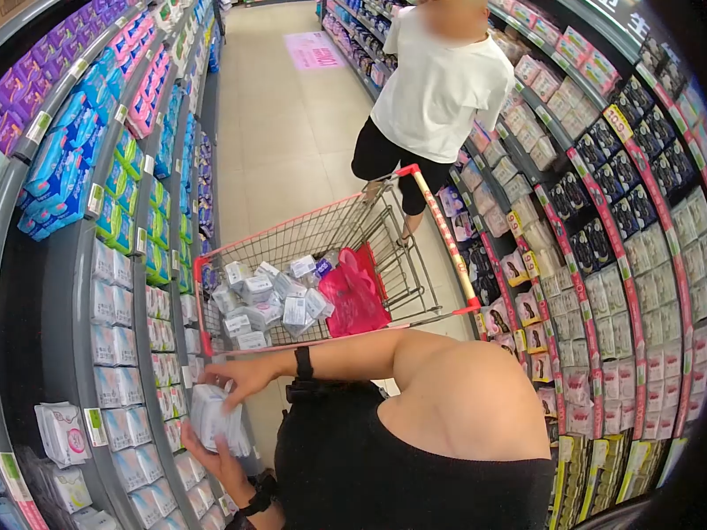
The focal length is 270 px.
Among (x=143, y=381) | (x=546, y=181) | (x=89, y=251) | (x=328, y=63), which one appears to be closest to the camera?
(x=89, y=251)

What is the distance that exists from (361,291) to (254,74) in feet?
7.150

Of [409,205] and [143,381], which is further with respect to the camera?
[409,205]

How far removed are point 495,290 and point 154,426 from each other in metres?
1.624

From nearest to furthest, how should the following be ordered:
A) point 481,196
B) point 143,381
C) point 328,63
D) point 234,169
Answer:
point 143,381 → point 481,196 → point 234,169 → point 328,63

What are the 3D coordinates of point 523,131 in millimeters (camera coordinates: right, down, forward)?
(746, -547, 888)

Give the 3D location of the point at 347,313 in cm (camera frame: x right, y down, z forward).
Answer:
(-2.3, 20.1, 110.9)

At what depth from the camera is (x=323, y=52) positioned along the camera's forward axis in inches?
79.95

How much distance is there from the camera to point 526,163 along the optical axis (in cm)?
92.4

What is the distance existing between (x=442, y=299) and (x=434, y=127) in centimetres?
91.5

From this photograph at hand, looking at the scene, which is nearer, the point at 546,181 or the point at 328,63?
the point at 546,181

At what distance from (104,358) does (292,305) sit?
63.2 centimetres

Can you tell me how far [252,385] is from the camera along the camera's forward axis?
15.11 inches

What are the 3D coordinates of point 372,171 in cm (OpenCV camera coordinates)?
(9.7, -45.0, 126.0)

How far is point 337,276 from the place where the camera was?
1.173 meters

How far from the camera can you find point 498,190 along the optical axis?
115.0 cm

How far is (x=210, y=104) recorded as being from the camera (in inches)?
60.93

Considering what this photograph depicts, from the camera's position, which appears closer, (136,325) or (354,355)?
(354,355)

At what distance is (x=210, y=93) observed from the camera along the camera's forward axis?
1.576 metres

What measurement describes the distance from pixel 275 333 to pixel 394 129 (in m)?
0.904

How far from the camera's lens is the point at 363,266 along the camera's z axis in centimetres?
98.4

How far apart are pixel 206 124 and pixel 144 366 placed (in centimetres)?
162.2

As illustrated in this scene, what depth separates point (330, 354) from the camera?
0.432 metres
